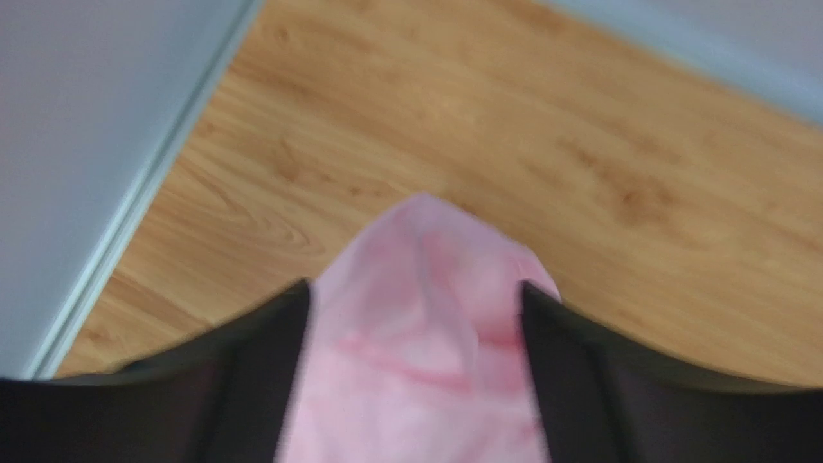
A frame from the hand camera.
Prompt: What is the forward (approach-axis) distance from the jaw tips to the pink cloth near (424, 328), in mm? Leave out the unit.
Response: 102

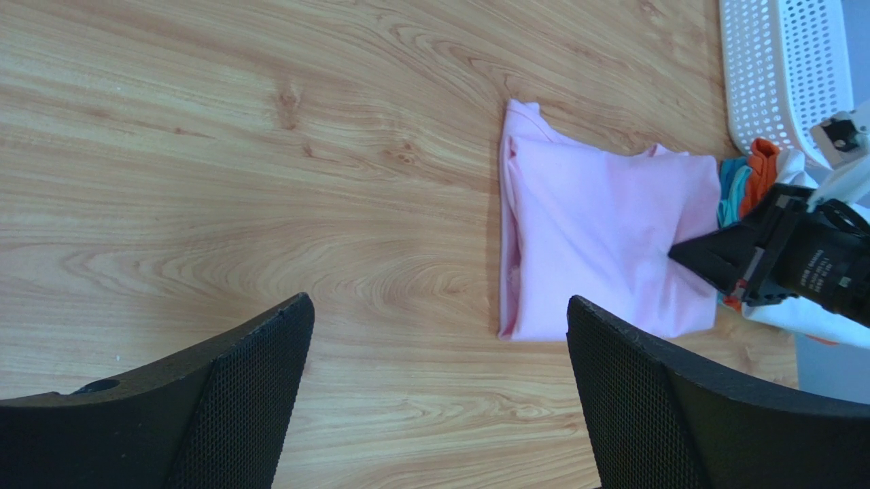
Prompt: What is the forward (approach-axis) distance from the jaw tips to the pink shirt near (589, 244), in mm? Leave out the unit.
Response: 186

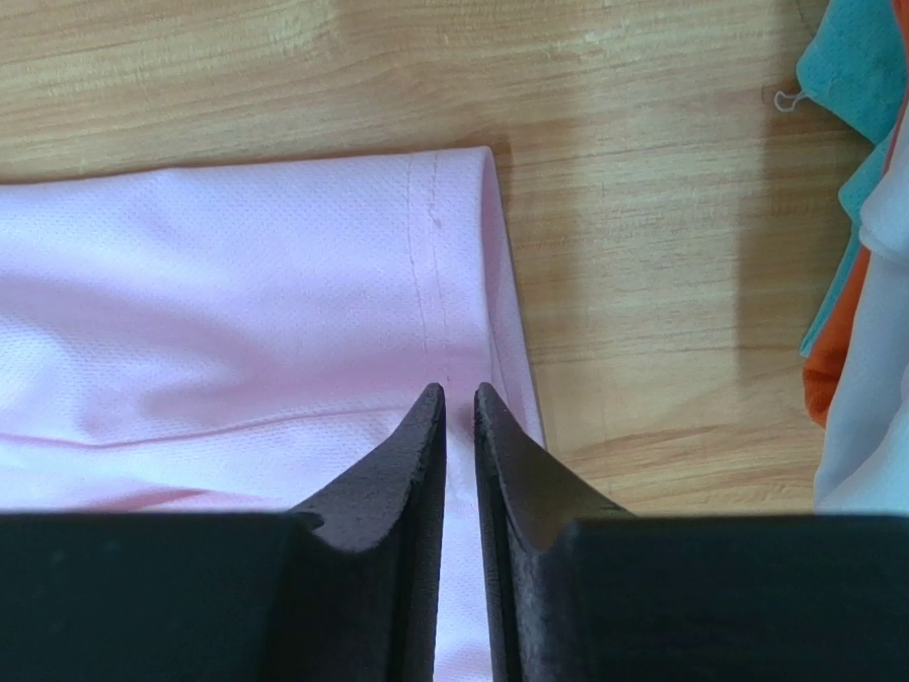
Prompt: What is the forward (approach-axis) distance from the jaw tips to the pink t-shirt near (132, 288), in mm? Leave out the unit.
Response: 41

